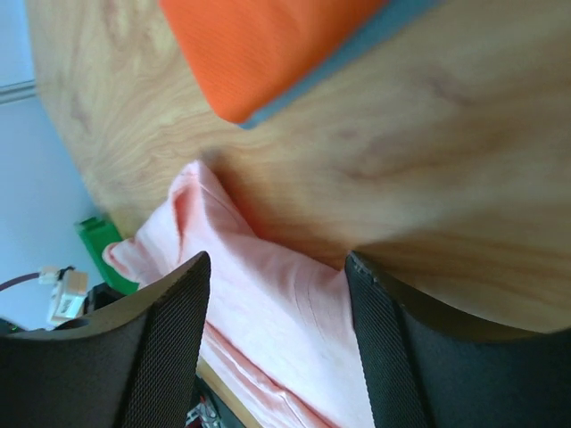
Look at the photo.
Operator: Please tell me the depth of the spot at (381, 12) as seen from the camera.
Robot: 6.8 cm
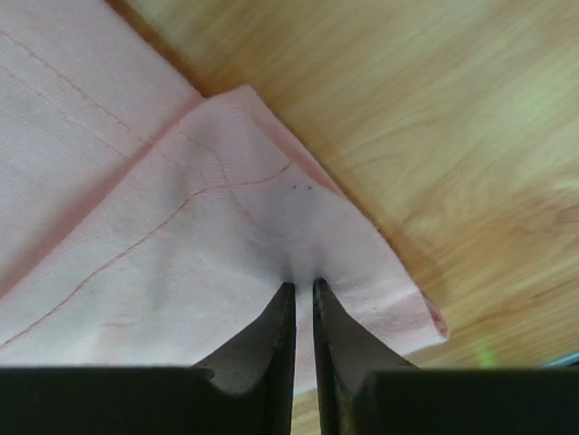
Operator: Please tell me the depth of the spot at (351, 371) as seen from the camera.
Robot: 7.6 cm
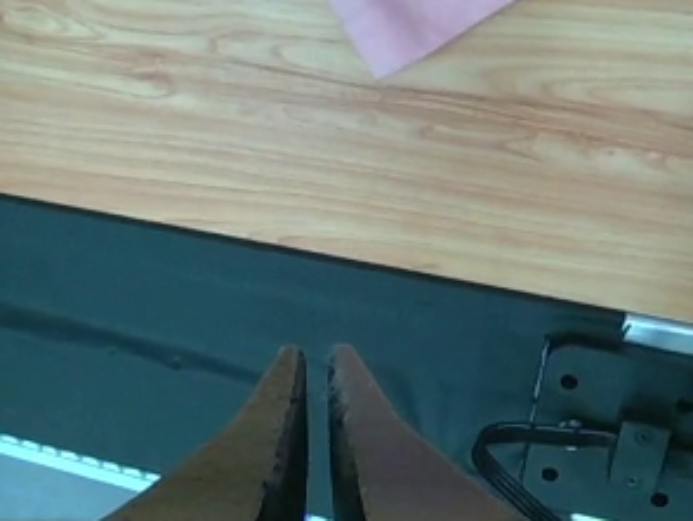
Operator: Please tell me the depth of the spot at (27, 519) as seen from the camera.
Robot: 43.7 cm
